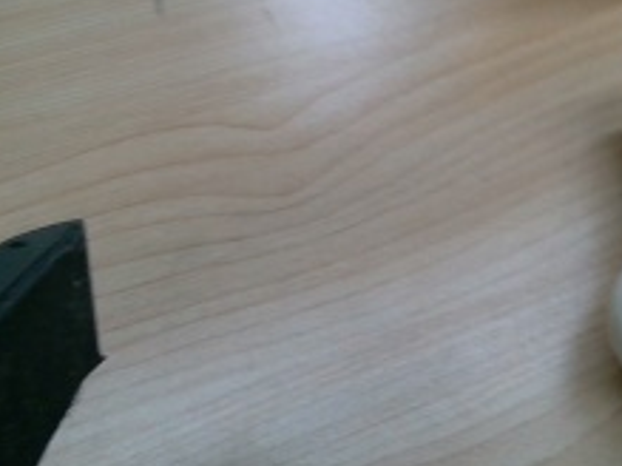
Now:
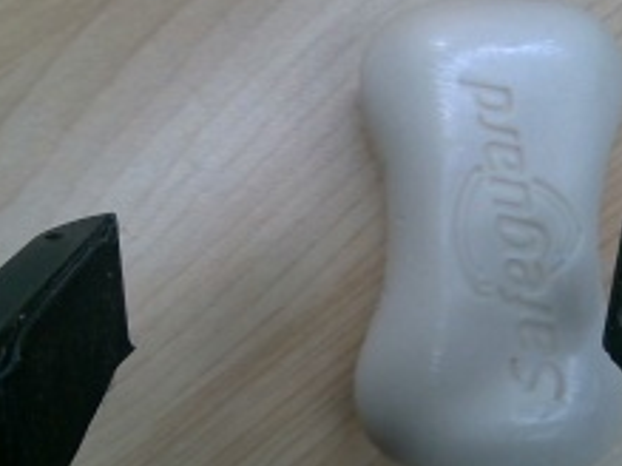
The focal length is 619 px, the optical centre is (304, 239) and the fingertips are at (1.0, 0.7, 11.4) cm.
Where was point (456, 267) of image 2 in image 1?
out of view
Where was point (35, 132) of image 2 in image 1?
[340, 109]
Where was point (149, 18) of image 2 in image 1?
[448, 64]
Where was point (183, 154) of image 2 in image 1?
[454, 147]
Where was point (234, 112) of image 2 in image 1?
[503, 129]
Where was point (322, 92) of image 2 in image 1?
[578, 131]
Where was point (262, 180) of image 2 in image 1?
[520, 176]
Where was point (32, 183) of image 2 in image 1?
[327, 138]
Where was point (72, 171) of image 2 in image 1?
[362, 138]
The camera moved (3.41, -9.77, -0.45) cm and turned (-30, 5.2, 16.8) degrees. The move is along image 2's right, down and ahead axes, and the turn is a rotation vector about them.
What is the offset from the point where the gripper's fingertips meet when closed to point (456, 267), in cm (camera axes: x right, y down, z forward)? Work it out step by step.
In image 1: out of view, so can't triangulate
Estimated depth ≈ 11.0 cm
Right of the camera = (x - centre x) · depth / focal length = (456 - 304) · 11.0 / 619 = 2.7 cm
Down from the camera = (y - centre y) · depth / focal length = (267 - 239) · 11.0 / 619 = 0.5 cm
From the fingertips = (right, down, depth) - fingertips = (2.7, 0.5, 11.0) - (1.0, 0.7, 11.4) = (1.7, -0.2, -0.4) cm
Would the fingertips close on that exact spot? yes
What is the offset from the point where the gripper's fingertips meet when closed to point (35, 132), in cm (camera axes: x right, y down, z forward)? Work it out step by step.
In image 1: (340, 109)
Lens distortion: small
Without the rotation = (340, 109) rotated by (30, -5.2, -16.8) degrees = (176, -308)
Shift in y = -308 - 132 = -440 px
Pixels from centre = -308 - 239 = -547 px
Depth = (focal length · move down - pixels from centre · move ahead) / shift = (619 · (-9.77) - (-547) · (-0.45)) / (-440) = (-6047.63 - 246.15) / (-440) = -6293.78 / (-440) = 14.3 cm
Right of the camera = (x - centre x) · depth / focal length = (35 - 304) · 14.3 / 619 = -6.2 cm
Down from the camera = (y - centre y) · depth / focal length = (132 - 239) · 14.3 / 619 = -2.5 cm
From the fingertips = (right, down, depth) - fingertips = (-6.2, -2.5, 14.3) - (1.0, 0.7, 11.4) = (-7.2, -3.2, 2.9) cm
Would the fingertips close on that exact spot? no
